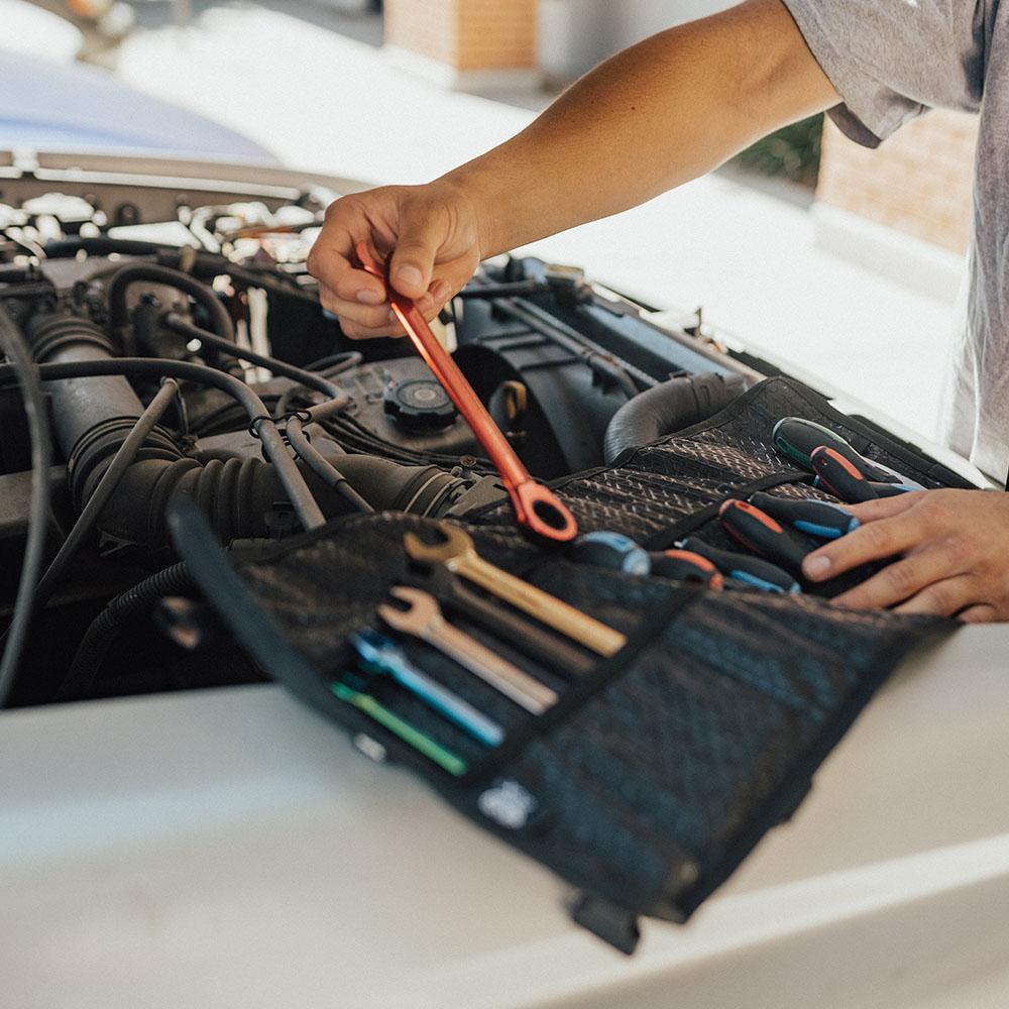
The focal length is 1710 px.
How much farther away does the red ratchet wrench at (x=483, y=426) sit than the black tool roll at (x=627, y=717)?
About 24.1 cm.
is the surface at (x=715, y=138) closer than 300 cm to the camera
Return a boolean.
True
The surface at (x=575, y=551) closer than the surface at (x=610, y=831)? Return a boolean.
False
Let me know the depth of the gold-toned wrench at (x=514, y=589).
About 96.1 cm.
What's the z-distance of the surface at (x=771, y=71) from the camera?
About 144.9 cm.
